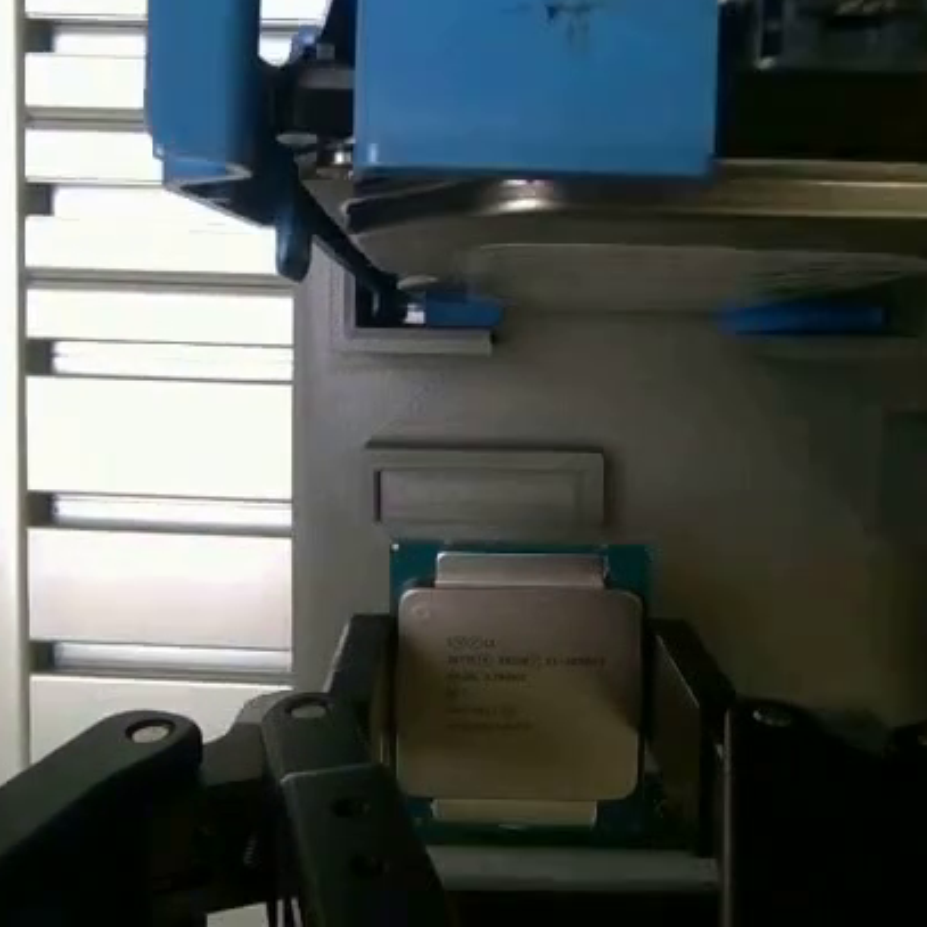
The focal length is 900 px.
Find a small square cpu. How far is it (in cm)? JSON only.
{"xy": [518, 675], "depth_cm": 13.8}
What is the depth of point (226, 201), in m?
0.076
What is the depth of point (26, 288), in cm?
22.8
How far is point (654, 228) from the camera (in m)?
0.082
